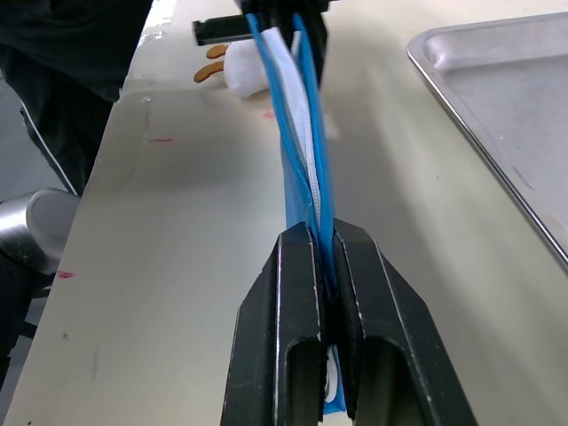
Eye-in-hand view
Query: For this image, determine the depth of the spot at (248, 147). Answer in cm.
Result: 23.0 centimeters
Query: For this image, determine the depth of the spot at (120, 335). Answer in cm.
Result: 15.2 centimeters
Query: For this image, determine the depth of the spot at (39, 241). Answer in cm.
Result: 33.3 centimeters
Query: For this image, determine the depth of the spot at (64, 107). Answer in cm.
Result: 79.4 centimeters
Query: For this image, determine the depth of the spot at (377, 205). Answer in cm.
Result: 19.0 centimeters
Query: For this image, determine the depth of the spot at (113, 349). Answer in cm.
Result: 14.8 centimeters
